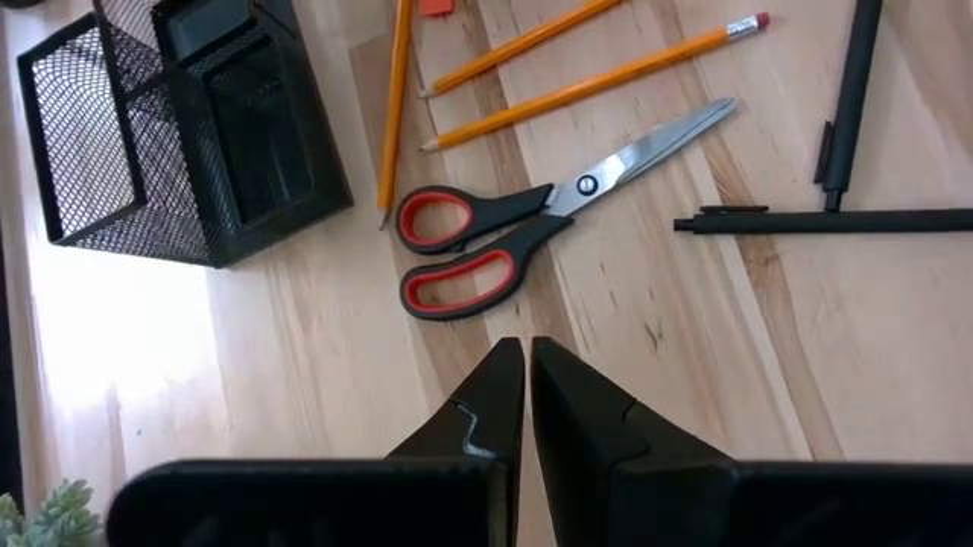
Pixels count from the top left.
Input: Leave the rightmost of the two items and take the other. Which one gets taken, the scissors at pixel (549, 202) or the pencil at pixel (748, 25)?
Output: the scissors
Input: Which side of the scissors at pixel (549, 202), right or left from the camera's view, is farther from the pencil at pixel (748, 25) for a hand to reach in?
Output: left
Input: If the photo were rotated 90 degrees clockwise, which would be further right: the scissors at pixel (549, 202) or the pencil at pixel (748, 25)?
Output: the pencil
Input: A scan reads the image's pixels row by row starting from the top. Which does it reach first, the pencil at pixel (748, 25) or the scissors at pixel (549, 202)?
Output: the pencil
